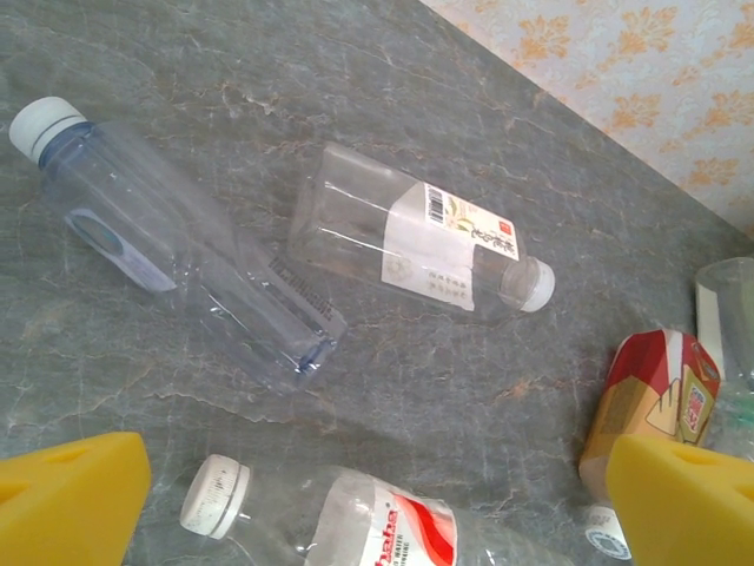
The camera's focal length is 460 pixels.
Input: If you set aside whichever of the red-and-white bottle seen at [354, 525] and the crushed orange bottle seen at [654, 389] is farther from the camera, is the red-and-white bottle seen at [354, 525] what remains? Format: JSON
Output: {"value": "yes"}
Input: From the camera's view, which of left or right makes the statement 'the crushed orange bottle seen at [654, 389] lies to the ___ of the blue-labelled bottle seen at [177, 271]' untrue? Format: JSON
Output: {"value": "left"}
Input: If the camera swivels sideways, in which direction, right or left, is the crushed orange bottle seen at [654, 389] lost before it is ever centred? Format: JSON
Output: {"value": "left"}
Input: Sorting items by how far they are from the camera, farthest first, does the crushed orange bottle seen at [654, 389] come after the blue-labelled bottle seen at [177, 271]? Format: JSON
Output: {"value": "no"}
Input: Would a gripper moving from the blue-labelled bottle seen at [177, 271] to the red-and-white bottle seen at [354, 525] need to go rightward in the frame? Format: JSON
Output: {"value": "yes"}
